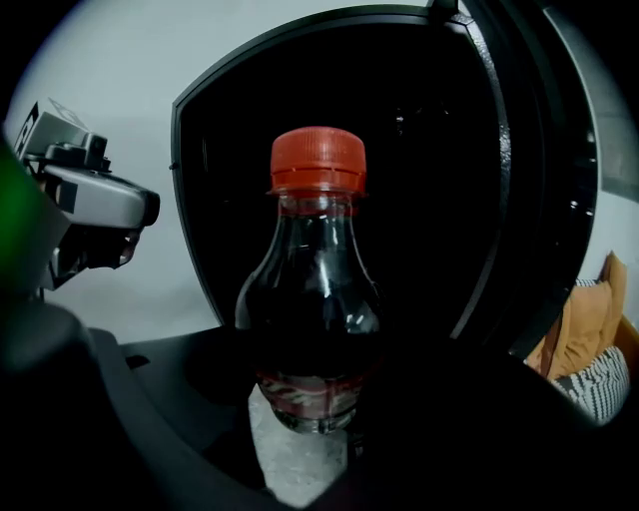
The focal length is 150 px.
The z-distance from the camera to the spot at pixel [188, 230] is 18.7 cm.
